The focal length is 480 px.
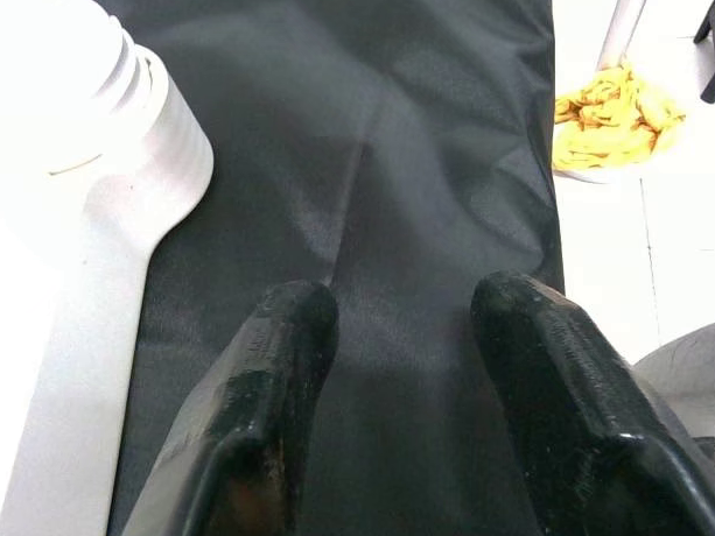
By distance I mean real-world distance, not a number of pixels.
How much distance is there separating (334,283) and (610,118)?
951 mm

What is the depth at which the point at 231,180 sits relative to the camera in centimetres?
14.4

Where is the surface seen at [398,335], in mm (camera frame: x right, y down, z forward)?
(10, 17, 119)

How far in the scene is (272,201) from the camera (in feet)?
0.457

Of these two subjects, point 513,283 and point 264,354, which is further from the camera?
point 513,283

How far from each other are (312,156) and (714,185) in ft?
3.221

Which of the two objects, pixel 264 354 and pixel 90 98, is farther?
pixel 90 98

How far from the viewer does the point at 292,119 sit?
153 millimetres

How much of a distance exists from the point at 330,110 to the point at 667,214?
0.908 m

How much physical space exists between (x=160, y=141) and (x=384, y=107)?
0.234 ft

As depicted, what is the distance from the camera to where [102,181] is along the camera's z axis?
11.0 centimetres

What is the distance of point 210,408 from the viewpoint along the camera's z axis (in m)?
0.061

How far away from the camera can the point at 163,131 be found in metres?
0.113

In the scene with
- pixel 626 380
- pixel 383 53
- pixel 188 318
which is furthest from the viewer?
pixel 383 53

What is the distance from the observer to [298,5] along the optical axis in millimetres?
175

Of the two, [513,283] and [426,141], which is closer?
[513,283]

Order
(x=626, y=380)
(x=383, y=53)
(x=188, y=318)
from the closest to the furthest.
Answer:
(x=626, y=380), (x=188, y=318), (x=383, y=53)

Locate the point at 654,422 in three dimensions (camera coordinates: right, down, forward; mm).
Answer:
(36, 19, 57)

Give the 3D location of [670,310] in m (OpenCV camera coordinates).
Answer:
(0.525, 0.072, 0.793)

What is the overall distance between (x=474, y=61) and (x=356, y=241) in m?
0.079

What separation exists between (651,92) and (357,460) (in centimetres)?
102.6

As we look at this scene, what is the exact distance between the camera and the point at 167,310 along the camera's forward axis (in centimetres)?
12.3

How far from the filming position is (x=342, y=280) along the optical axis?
0.414ft
